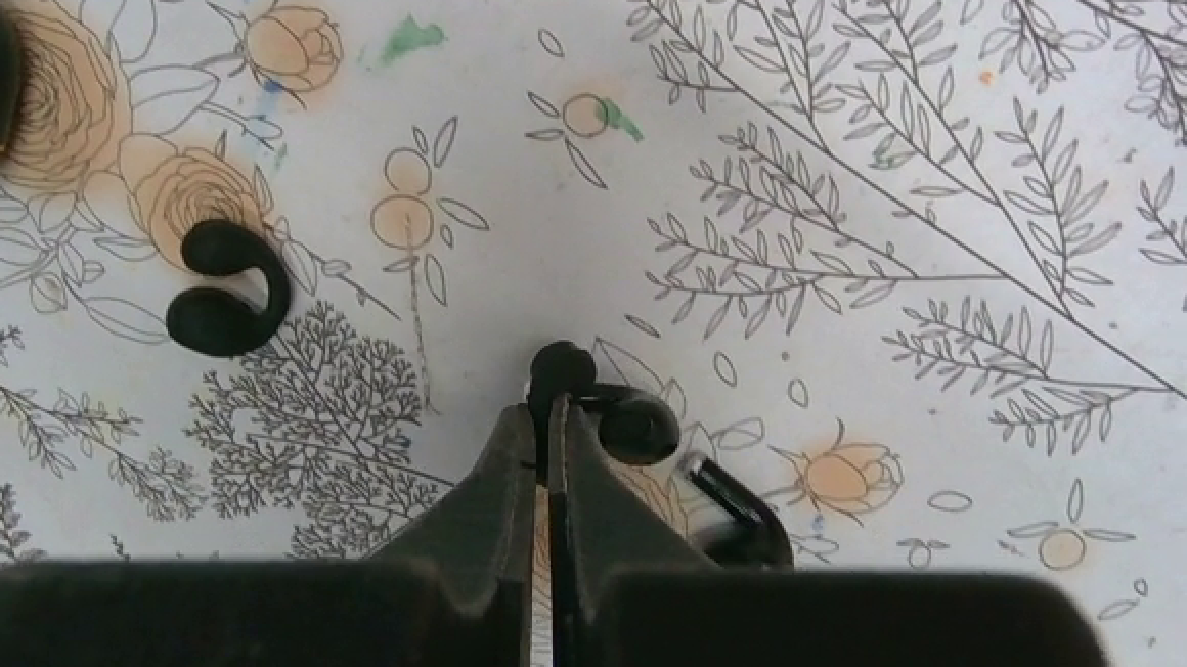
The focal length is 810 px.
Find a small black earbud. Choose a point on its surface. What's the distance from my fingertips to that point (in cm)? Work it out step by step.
Where the fingertips would meet: pixel (545, 425), depth ≈ 14.9 cm
Small black earbud: pixel (209, 322), depth ≈ 16.1 cm
Ahead = object depth − fingertip depth = 16.1 − 14.9 = 1.2 cm
Right of the fingertips ≈ -6.7 cm
Down from the fingertips ≈ -1.9 cm
Distance = √(ahead² + right² + down²) = √(1.2² + (-6.7)² + (-1.9)²) = 7.1 cm
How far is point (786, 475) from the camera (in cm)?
16.7
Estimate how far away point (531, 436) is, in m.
0.127
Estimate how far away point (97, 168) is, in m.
0.165
